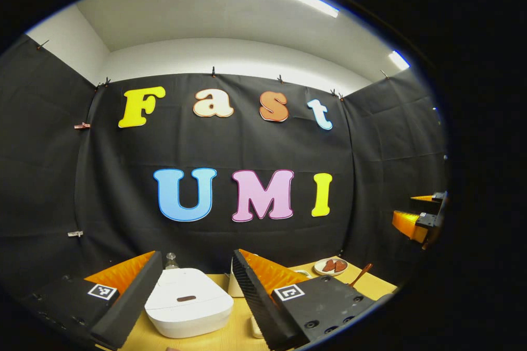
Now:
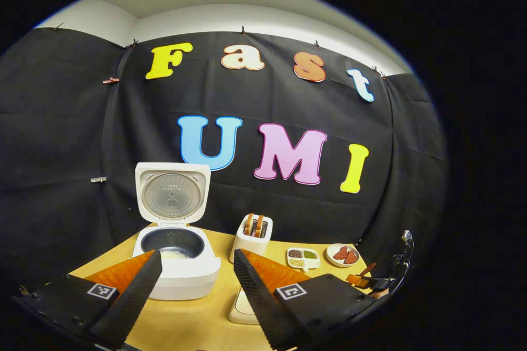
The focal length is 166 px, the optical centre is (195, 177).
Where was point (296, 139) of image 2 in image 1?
[267, 181]
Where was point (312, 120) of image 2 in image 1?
[279, 160]
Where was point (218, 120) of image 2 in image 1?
[194, 172]
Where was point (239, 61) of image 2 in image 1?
[210, 107]
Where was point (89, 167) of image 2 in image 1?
[64, 220]
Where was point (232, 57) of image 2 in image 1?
[203, 103]
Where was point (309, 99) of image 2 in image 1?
[274, 140]
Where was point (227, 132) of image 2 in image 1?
[203, 183]
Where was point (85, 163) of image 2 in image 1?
[59, 216]
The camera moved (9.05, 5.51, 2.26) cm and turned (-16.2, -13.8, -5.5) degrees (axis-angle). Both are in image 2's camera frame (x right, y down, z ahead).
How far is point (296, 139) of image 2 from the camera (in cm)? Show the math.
Match in image 1: (267, 181)
Lens distortion: too large to triangulate
Depth by eye ≈ 67.1 cm
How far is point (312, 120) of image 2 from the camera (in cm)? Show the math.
Match in image 1: (279, 160)
Lens distortion: too large to triangulate
Depth by eye ≈ 61.9 cm
